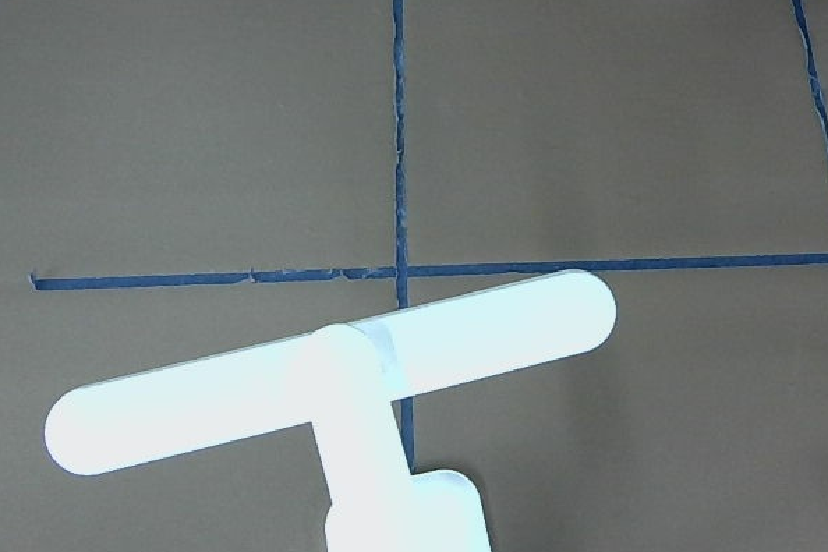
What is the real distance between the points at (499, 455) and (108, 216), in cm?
39.6
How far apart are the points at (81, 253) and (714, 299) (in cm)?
55.0
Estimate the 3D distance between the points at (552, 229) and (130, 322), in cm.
37.0
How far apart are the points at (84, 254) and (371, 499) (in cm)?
49.8
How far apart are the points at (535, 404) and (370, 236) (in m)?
0.203
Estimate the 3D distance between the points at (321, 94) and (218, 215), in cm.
14.8
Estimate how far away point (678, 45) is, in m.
0.943
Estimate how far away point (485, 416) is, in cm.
78.5
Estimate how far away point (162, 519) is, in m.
0.748
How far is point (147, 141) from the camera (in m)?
0.877
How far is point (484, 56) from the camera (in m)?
0.928
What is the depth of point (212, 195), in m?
0.852
